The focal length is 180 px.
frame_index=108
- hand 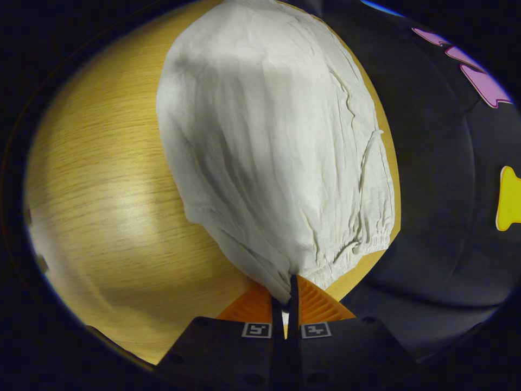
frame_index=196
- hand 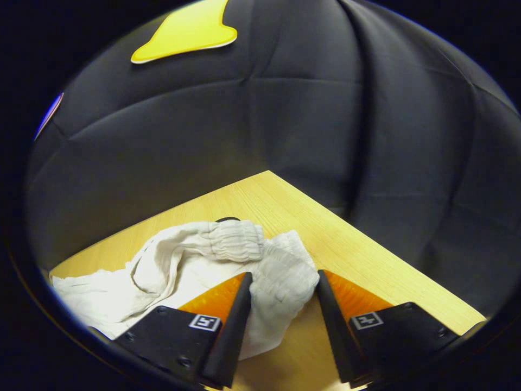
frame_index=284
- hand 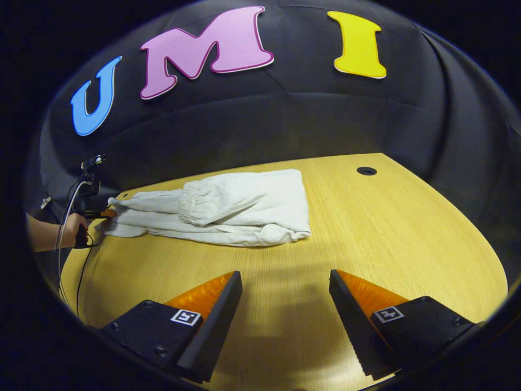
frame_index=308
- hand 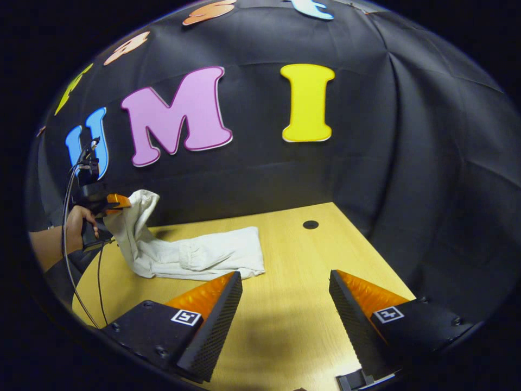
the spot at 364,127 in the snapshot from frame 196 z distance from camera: 31.4 centimetres
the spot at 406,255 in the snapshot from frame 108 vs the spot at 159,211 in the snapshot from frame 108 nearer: the spot at 159,211 in the snapshot from frame 108
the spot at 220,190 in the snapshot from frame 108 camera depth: 11.2 centimetres
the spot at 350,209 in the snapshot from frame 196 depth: 41.7 centimetres
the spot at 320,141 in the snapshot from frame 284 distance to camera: 46.5 centimetres
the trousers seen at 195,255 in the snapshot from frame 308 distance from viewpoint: 47.4 centimetres
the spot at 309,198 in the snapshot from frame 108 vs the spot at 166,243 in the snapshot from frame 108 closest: the spot at 166,243 in the snapshot from frame 108
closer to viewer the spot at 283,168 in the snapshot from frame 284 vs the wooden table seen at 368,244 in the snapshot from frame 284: the wooden table seen at 368,244 in the snapshot from frame 284
